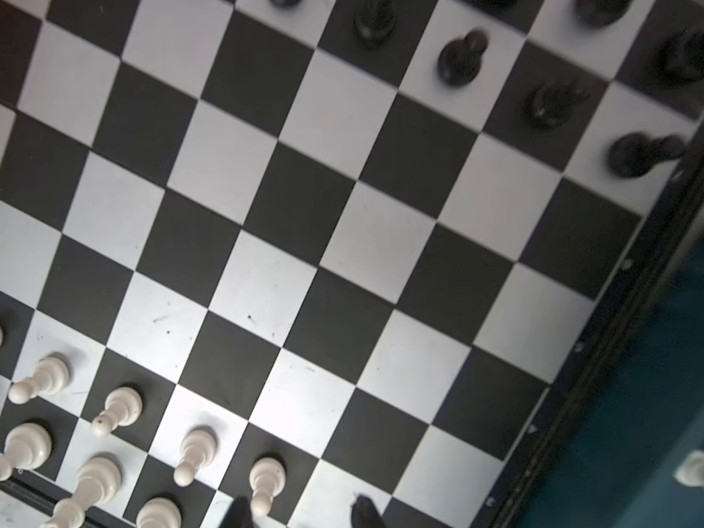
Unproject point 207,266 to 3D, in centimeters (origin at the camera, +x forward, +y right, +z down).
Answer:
(17.1, -6.3, 0.1)

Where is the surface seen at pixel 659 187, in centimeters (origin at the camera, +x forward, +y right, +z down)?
(17.9, 11.6, -2.7)

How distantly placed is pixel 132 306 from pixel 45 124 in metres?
0.081

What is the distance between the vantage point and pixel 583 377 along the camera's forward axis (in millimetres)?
183

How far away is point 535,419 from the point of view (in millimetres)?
185

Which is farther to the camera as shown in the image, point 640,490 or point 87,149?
point 87,149

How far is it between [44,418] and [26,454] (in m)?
0.016

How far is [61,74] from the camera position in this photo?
0.161 meters

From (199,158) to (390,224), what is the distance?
0.083 metres

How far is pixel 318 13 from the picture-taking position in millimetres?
165

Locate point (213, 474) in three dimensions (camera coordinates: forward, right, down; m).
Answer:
(0.180, -0.064, 0.090)

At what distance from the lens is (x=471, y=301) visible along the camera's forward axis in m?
0.179

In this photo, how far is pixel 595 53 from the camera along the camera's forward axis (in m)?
0.173

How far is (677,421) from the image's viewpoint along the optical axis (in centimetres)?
14.2

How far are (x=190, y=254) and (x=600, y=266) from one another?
16.7 cm

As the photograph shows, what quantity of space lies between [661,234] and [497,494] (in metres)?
0.119

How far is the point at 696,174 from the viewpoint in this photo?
0.584ft

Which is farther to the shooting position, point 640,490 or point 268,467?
point 268,467

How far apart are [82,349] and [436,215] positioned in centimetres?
16.3

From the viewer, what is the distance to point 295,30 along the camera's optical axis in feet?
0.543
